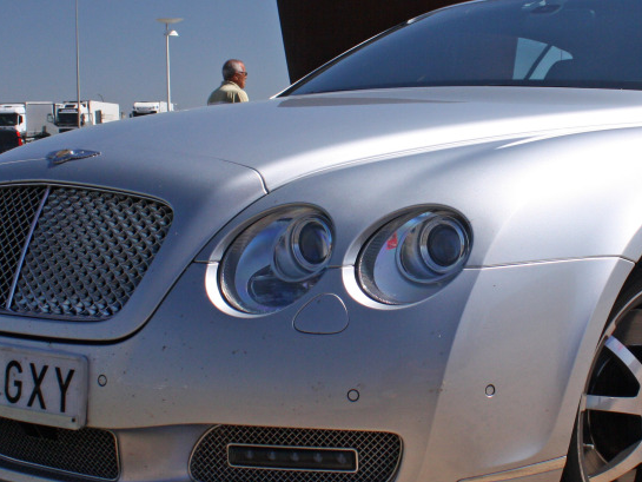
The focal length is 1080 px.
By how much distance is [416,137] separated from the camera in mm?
2305

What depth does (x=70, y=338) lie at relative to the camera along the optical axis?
2114 mm

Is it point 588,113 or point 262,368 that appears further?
point 588,113

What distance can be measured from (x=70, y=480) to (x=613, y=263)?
113 centimetres

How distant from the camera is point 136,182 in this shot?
2223mm

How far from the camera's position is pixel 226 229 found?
2060mm

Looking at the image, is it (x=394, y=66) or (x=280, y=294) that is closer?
(x=280, y=294)

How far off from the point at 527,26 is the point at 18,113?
155 ft

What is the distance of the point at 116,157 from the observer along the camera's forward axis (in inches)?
93.4

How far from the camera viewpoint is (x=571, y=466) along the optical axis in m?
2.09

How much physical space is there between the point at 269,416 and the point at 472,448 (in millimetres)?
369

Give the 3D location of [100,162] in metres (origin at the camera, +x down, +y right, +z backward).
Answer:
(-0.17, -0.47, -2.37)

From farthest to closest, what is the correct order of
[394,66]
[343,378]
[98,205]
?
[394,66] > [98,205] > [343,378]

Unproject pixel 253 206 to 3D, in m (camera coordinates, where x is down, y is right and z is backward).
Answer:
(-0.07, -0.12, -2.07)

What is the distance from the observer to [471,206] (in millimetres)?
1982

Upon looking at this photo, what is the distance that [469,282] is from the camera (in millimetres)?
1911

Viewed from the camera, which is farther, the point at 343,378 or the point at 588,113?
the point at 588,113

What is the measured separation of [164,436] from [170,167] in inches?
21.3

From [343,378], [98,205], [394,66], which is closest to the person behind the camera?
[343,378]

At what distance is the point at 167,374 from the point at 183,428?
0.37 feet

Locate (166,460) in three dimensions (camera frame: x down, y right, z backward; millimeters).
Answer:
(405, -282, -2060)

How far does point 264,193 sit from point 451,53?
156 centimetres

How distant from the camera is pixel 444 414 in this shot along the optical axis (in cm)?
190
